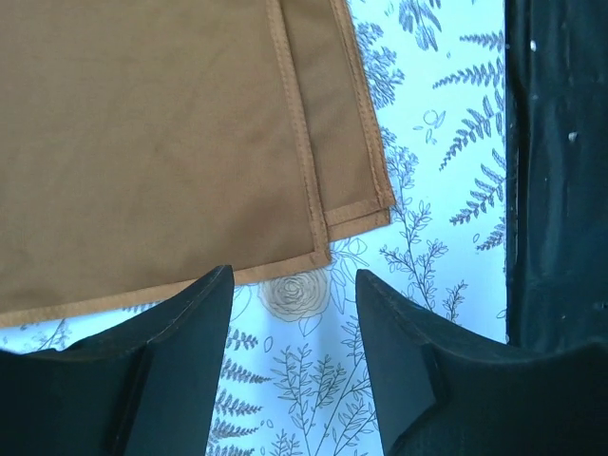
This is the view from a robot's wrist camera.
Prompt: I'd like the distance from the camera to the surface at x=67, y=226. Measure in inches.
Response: 8.5 in

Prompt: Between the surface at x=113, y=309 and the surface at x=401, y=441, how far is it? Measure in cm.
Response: 18.3 cm

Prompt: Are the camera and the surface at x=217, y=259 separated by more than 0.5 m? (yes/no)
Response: no

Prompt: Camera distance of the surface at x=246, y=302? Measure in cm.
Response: 20.9 cm

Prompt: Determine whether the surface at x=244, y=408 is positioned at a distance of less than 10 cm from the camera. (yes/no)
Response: no

